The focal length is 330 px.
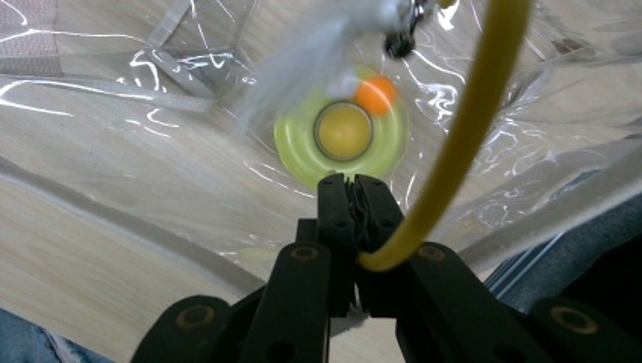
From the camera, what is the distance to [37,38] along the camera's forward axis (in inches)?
6.83

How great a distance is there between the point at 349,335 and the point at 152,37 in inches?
11.81

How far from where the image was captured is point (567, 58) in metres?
0.260

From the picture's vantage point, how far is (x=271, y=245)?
0.929 ft

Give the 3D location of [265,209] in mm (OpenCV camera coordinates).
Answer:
(-46, 24, 274)

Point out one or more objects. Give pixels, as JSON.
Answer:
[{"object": "yellow disc", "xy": [342, 136]}]

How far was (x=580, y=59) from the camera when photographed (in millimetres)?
261

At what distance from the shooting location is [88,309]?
0.938ft

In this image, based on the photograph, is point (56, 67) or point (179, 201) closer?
point (56, 67)

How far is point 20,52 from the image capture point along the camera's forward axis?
17.1cm

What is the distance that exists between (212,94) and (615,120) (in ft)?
1.090

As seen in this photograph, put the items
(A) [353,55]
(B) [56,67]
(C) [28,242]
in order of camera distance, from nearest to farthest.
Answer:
(B) [56,67] < (A) [353,55] < (C) [28,242]

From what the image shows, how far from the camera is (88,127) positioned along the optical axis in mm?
247

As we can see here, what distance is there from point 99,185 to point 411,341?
273 mm

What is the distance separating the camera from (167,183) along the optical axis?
263mm

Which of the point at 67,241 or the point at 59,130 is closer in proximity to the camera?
the point at 59,130

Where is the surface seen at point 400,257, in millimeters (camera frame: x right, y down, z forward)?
(18, 17, 73)

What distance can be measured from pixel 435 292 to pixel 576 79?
11.65 inches
